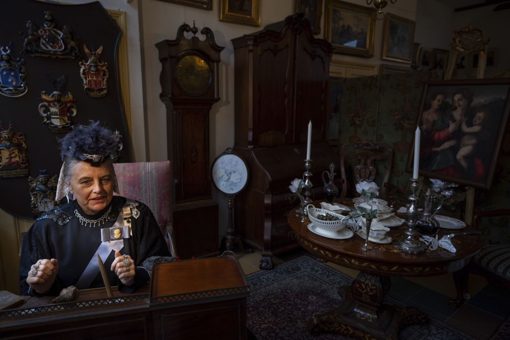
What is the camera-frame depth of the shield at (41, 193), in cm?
277.0
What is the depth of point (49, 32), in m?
2.58
